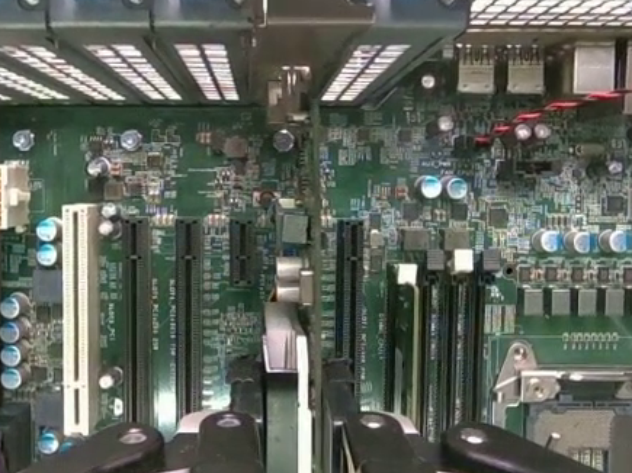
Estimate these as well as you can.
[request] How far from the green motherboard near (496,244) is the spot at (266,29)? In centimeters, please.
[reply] 15.0
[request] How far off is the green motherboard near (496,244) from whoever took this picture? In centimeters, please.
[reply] 23.0
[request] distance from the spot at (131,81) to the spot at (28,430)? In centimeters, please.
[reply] 14.2
